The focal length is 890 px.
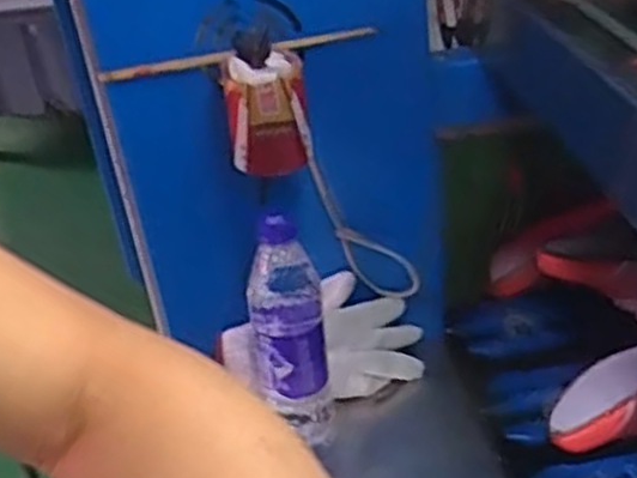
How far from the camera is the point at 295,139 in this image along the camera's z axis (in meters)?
0.73

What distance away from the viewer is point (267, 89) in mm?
716

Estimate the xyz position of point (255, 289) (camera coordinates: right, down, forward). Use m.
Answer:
(-0.053, 0.043, 0.769)

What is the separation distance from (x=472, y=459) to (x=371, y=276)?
202mm

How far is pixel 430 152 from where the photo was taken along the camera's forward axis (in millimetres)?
869

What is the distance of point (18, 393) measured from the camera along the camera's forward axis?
318 millimetres

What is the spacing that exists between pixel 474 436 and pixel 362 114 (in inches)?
13.25

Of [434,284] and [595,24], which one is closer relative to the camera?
[595,24]

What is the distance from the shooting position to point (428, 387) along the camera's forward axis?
2.899 ft

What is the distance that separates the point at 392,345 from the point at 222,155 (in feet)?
0.84

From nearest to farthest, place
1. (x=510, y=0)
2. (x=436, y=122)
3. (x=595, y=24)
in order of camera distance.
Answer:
(x=595, y=24) → (x=510, y=0) → (x=436, y=122)

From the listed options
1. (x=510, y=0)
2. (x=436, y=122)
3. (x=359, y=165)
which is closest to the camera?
(x=510, y=0)

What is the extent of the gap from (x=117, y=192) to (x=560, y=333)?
481mm

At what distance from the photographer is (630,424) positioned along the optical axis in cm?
78.8

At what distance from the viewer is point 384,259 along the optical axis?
0.86 metres

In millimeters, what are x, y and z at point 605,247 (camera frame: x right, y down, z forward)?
(299, 8, 901)

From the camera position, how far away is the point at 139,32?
41.47 inches

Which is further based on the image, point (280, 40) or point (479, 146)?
point (479, 146)

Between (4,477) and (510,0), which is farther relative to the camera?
(4,477)

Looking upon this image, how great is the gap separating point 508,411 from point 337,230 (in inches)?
9.81

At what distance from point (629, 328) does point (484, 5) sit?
0.38 metres

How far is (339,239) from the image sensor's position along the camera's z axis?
85.5cm

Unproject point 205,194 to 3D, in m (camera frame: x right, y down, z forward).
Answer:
(-0.097, -0.039, 0.791)
